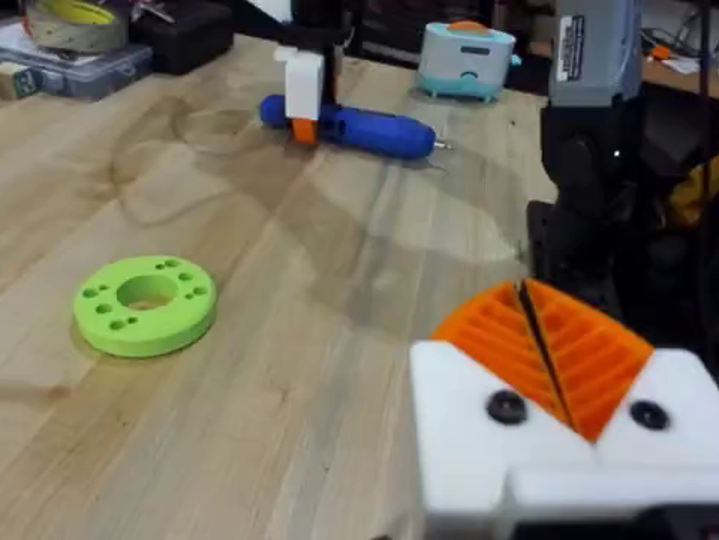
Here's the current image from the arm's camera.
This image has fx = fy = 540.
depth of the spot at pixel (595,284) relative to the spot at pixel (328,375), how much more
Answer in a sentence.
It's 9.0 centimeters farther away.

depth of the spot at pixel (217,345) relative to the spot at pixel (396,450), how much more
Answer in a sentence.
It's 5.1 centimeters farther away.

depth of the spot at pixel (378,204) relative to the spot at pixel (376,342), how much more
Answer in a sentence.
It's 15.3 centimeters farther away.

